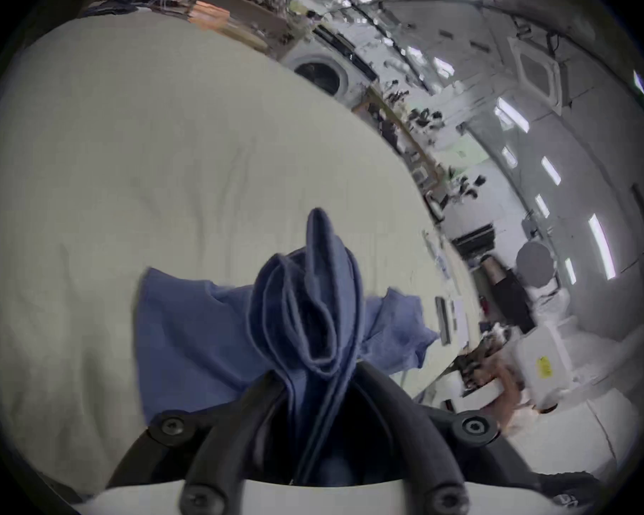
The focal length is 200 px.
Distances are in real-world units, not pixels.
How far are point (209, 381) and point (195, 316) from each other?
5.7 cm

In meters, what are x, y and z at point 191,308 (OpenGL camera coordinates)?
(-0.109, -0.042, -0.142)

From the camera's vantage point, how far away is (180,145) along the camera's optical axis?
0.180m

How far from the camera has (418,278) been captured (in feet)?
1.711

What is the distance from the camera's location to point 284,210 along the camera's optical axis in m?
0.269

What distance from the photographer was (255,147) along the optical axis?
270 millimetres

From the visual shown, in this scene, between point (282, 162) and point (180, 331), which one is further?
point (282, 162)

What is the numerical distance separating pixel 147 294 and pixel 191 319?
0.043 m

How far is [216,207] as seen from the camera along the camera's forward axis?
0.197 meters

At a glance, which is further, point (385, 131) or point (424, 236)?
point (385, 131)

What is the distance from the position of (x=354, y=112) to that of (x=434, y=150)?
4.566 m

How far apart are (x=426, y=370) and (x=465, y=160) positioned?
213.20 inches

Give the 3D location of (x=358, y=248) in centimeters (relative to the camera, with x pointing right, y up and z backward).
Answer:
(6.7, 1.6, -36.4)

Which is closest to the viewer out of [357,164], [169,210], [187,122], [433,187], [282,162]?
[169,210]

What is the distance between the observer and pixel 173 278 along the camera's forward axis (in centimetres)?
14.2

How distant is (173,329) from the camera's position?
0.418ft

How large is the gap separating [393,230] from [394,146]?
4.167 metres

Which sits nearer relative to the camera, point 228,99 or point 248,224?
point 248,224

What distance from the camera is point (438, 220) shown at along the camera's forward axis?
3755mm

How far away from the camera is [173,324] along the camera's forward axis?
0.421ft

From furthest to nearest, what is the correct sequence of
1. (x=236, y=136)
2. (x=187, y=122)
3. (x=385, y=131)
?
(x=385, y=131) > (x=236, y=136) > (x=187, y=122)

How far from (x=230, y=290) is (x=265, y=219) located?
0.102 m

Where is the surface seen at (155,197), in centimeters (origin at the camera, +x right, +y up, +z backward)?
(-16.3, 5.8, -14.8)
